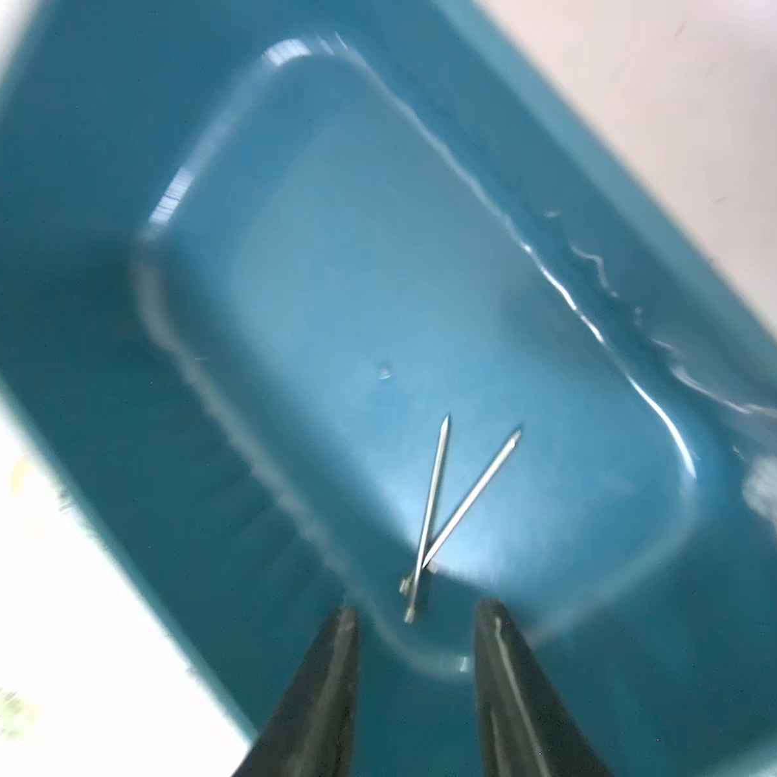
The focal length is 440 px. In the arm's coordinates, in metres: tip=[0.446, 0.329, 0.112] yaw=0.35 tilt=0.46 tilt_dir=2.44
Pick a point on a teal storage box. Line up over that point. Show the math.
Teal storage box: pixel (52, 302)
Where the gripper would land: (460, 508)
Gap right in the picture: about -0.141 m
Gap up in the picture: about 0.072 m
Picture right, in the arm's axes = (cos(yaw), sin(yaw)) = (cos(0.35), sin(0.35)) = (0.939, 0.343)
Picture up, in the arm's axes = (-sin(yaw), cos(yaw)) = (-0.343, 0.939)
Move = gap right * picture right + gap up * picture up = -0.141 * (0.939, 0.343) + 0.072 * (-0.343, 0.939) = (-0.157, 0.019) m
Target = tip + move = (0.446, 0.329) + (-0.157, 0.019) = (0.289, 0.348) m
Distance to move = sqrt((-0.157)^2 + 0.019^2) = 0.158 m
Lined up to begin with (within 0.02 m)? 0.158 >= 0.02, so no
